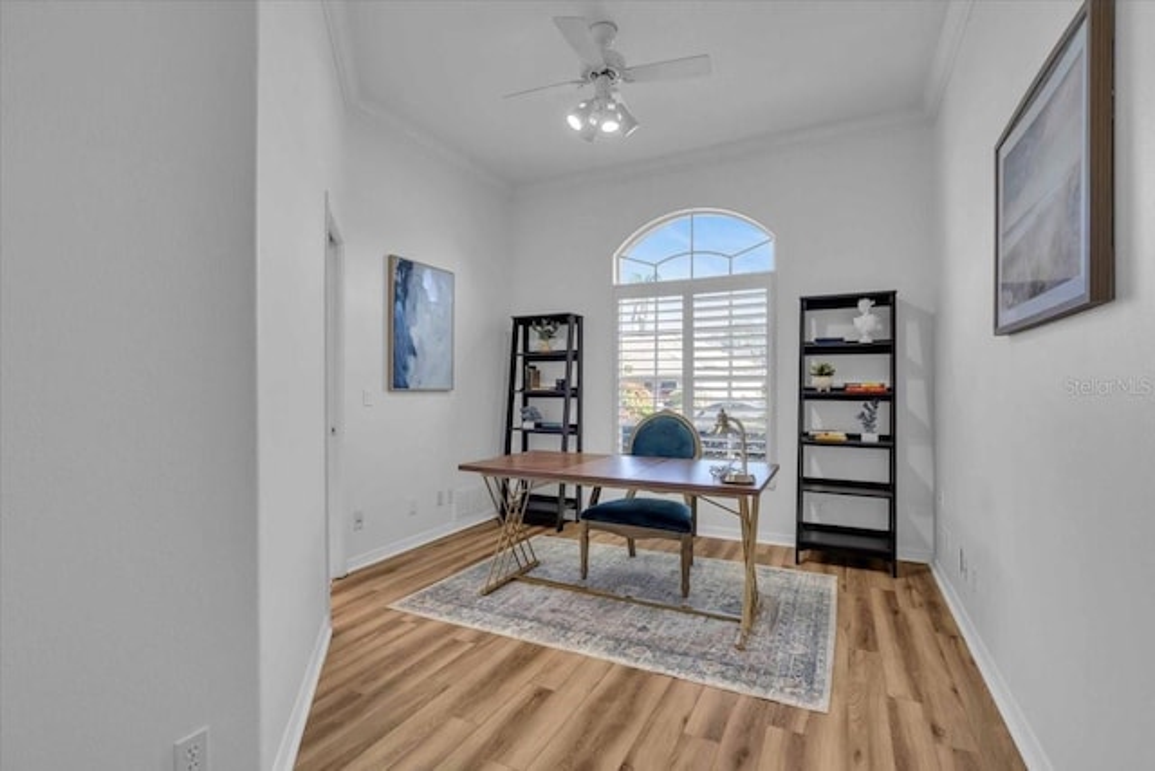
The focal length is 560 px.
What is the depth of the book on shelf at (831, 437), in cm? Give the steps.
Endpoints: (810, 435), (847, 437)
Actual size: about 24.5 cm
Size in the image = sqrt((847 - 810)^2 + (437 - 435)^2) = 37 px
Depth = focal length * actual size / size in the image = 560 * 24.5 / 37 = 370.8 cm
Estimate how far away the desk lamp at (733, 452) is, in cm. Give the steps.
Endpoints: (724, 408), (736, 484)
Actual size: about 36.1 cm
Size in the image = sqrt((736 - 724)^2 + (484 - 408)^2) = 77 px
Depth = focal length * actual size / size in the image = 560 * 36.1 / 77 = 262.5 cm
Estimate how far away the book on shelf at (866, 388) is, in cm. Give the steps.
Endpoints: (843, 388), (889, 388)
Actual size: about 30.3 cm
Size in the image = 889 - 843 = 46 px
Depth = focal length * actual size / size in the image = 560 * 30.3 / 46 = 368.9 cm
